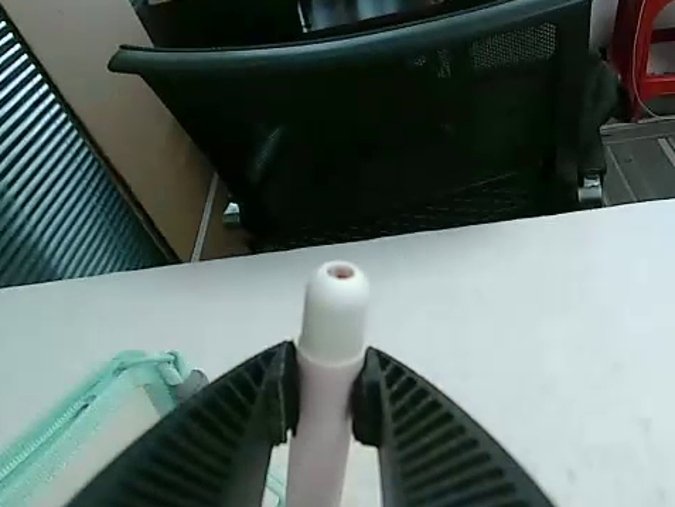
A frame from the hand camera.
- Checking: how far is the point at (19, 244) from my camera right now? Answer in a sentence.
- I'd estimate 1.035m.
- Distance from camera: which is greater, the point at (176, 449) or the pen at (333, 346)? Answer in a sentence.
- My answer is the pen at (333, 346).
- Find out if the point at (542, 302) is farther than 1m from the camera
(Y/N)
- N
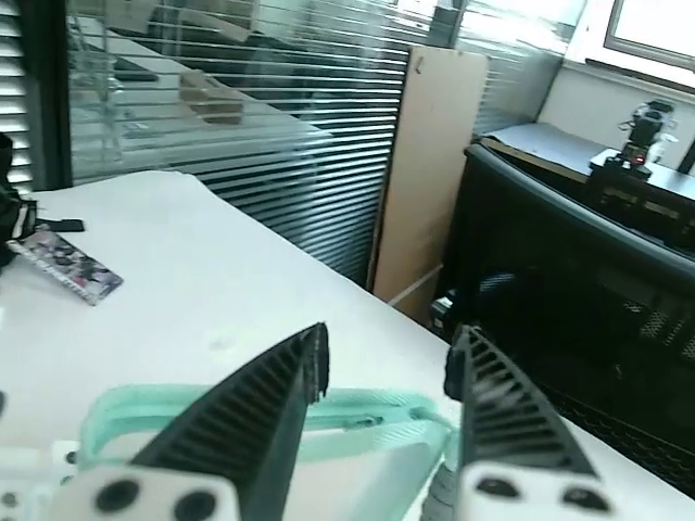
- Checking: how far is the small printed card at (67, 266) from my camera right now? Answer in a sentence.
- I'd estimate 0.491m.
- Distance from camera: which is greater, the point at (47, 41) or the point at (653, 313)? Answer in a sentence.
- My answer is the point at (47, 41).
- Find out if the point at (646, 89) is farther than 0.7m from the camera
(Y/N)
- Y
